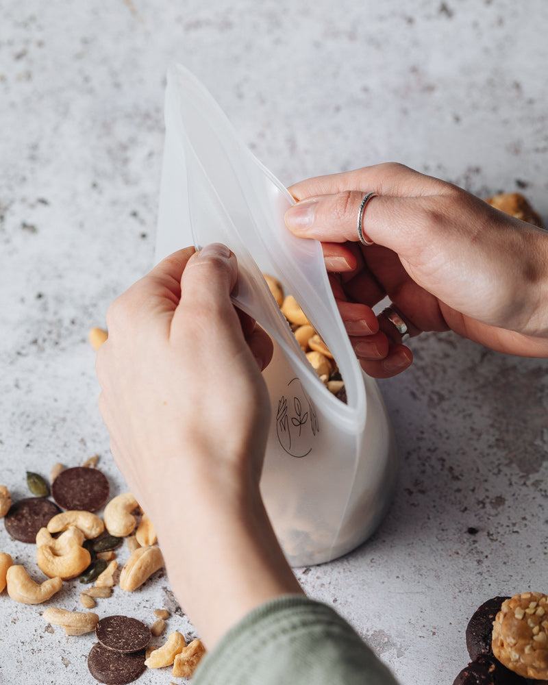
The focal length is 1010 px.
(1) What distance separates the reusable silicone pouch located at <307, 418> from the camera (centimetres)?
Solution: ~36.4 cm
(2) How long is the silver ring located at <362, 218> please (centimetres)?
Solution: ~2.0 cm
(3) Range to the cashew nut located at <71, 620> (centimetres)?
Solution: ~38.9 cm
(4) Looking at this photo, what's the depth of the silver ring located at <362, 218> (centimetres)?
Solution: ~38.2 cm
